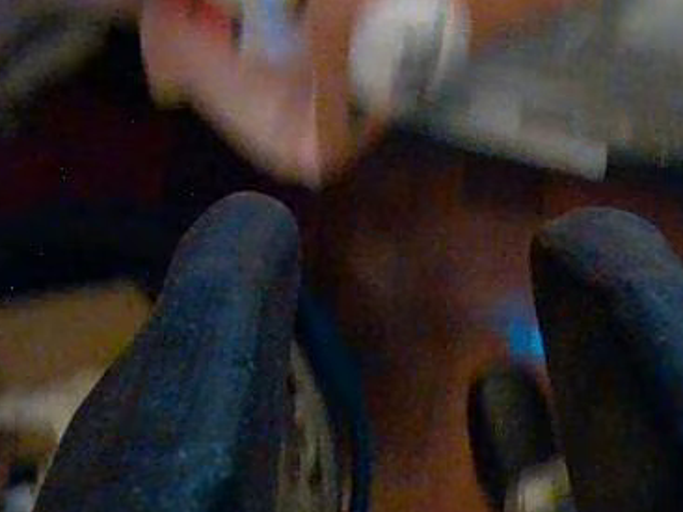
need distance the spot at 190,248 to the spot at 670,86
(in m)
0.339

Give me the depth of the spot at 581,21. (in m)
0.316

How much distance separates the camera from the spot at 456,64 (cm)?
28.9

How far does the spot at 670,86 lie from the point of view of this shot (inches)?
14.2

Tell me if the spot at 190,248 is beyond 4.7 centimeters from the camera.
yes

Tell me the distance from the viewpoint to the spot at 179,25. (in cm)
28.7

